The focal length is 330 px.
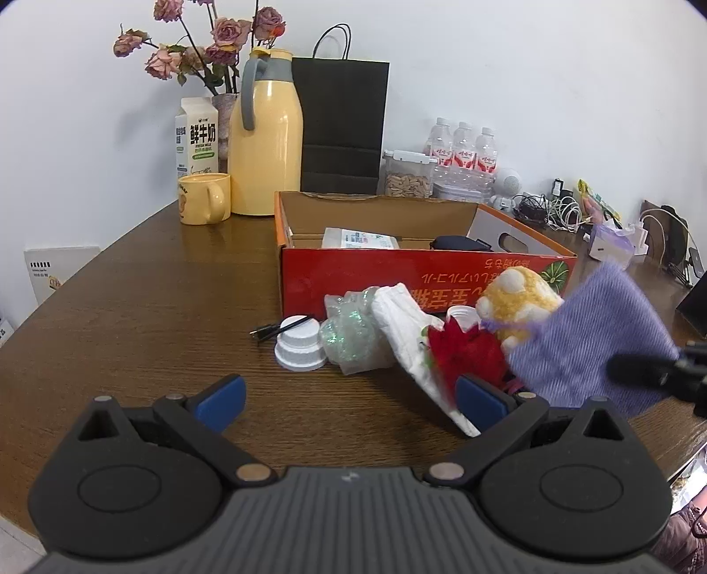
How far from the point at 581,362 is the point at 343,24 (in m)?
0.764

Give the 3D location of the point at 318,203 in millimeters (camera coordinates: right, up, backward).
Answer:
(-46, 129, -450)

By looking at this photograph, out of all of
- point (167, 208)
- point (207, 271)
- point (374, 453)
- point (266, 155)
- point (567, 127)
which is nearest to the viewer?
point (374, 453)

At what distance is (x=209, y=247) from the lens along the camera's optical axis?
1.389ft

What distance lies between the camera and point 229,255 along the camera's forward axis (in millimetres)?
407

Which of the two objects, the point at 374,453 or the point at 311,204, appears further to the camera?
the point at 311,204

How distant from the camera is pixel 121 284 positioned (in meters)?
0.315

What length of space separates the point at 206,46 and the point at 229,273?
0.668m

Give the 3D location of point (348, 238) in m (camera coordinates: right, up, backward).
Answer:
(-0.003, 0.061, -0.350)

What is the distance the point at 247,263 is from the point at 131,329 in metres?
0.170

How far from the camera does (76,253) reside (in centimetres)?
78.9

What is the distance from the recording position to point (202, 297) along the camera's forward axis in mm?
309

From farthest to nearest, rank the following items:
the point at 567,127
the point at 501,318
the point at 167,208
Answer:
the point at 567,127, the point at 167,208, the point at 501,318

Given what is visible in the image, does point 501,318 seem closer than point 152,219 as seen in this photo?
Yes

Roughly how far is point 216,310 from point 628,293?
320mm

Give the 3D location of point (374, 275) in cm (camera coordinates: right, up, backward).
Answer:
(1.9, 1.6, -26.5)

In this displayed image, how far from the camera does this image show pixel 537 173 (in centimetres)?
80.7

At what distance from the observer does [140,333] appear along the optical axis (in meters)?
0.246

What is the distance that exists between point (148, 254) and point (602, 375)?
0.500 m

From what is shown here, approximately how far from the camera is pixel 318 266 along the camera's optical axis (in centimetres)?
25.1

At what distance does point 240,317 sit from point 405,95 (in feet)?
2.289

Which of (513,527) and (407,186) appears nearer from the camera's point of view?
(513,527)

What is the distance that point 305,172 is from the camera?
67.1 centimetres
